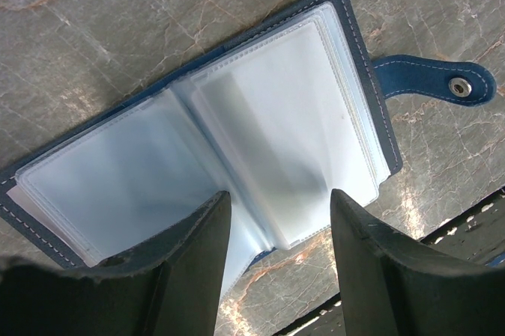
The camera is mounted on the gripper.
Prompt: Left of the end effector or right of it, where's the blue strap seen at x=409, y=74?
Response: right

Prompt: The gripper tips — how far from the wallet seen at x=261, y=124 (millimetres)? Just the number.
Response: 36

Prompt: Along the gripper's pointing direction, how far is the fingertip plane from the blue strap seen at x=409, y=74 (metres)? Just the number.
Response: 0.046

